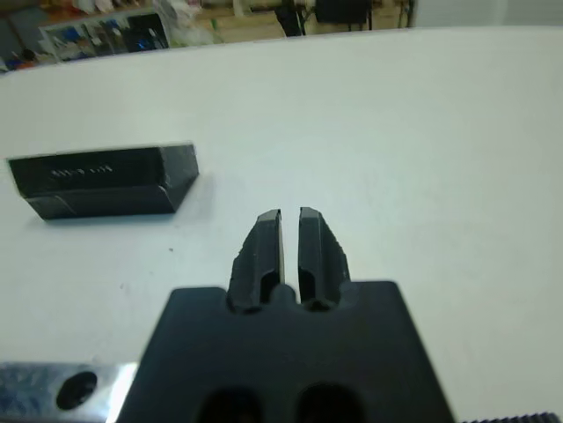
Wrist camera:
Edge to edge, the lid spans 5.5 centimeters.
Looking through the camera, the lid is about 20.1 centimeters away.
